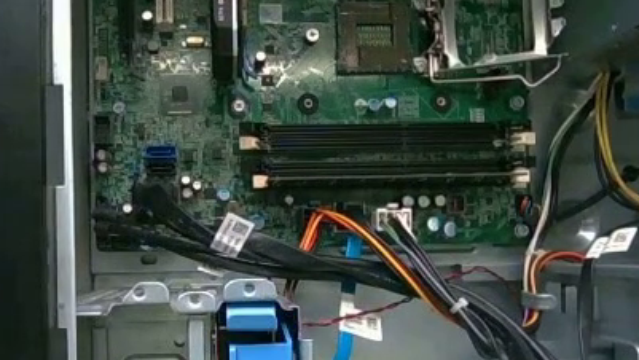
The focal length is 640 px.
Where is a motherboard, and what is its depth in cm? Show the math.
Pixel: (281, 11)
Edge pixels: (93, 46), (533, 46)
Apparent size = 533 - 93 = 440 px
Physical size ≈ 24.2 cm
Distance = focal length * physical size / apparent size = 640 * 24.2 / 440 = 35.2 cm
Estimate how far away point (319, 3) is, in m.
0.354
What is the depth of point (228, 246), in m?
0.282
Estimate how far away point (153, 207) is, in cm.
30.7
